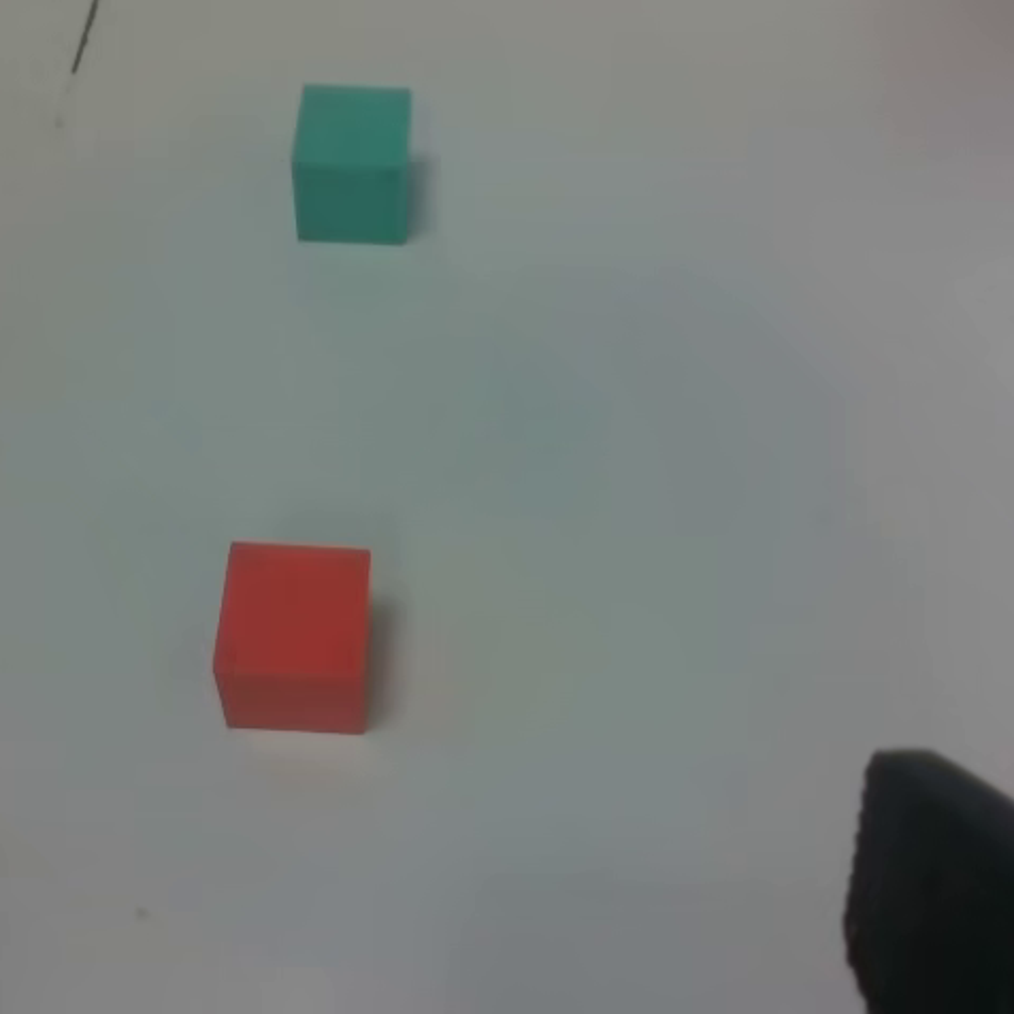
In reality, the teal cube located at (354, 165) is 4.1 cm wide.
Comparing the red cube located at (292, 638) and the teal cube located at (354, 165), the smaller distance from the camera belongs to the red cube.
